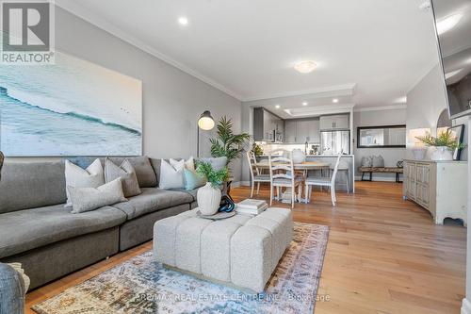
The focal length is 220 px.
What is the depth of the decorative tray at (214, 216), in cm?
174.4
